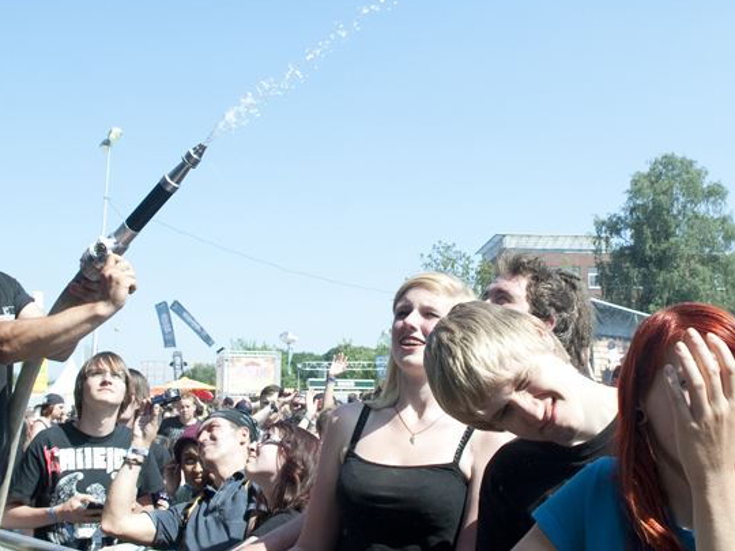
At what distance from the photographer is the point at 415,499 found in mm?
2924

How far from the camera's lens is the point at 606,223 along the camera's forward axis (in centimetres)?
5912

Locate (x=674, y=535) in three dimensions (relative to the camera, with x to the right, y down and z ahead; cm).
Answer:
(62, 52, 195)

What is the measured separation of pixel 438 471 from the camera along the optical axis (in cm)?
296

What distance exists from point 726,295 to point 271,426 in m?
56.0

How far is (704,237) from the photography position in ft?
185

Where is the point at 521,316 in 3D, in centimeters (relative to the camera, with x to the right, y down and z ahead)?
(45, 12, 278)

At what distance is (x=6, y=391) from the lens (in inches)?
141

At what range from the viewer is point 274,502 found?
13.9ft

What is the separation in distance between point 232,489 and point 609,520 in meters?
2.89

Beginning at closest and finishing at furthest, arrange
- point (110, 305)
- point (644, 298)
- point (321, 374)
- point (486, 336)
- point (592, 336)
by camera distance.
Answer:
point (486, 336) < point (110, 305) < point (592, 336) < point (644, 298) < point (321, 374)

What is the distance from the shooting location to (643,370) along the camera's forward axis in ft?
6.67

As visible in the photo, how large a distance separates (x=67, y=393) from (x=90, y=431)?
51.5ft

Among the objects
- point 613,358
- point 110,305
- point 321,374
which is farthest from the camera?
point 321,374

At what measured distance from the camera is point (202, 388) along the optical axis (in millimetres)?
29523

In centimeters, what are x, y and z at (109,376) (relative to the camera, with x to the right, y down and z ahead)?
(-141, 55, 539)

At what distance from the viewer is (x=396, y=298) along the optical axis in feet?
11.3

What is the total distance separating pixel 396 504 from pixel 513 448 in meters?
0.43

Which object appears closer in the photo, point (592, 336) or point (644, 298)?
point (592, 336)

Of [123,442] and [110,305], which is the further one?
[123,442]

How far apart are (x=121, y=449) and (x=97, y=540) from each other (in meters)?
0.53

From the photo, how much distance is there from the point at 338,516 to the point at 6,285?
65.8 inches
